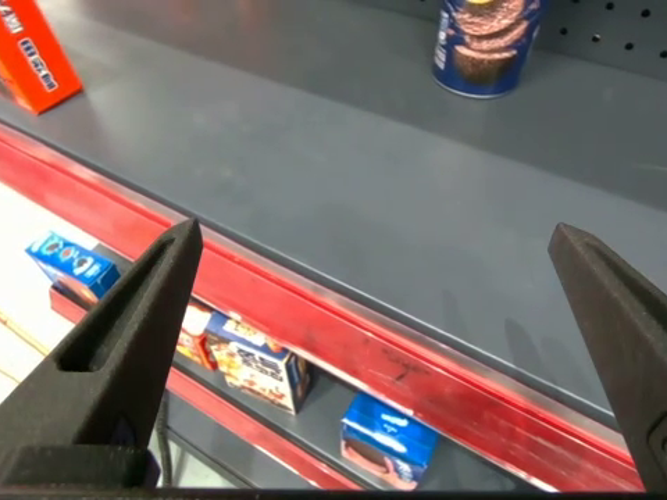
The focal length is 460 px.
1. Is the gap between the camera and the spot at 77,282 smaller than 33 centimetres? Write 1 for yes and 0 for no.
0
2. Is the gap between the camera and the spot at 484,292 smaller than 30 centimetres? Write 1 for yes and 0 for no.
1
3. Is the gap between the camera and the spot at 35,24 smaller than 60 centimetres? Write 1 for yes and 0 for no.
1
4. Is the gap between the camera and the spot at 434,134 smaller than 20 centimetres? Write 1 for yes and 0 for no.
0
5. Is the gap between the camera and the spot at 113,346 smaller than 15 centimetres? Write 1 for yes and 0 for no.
1
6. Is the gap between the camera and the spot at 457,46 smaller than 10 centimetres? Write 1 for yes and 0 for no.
0
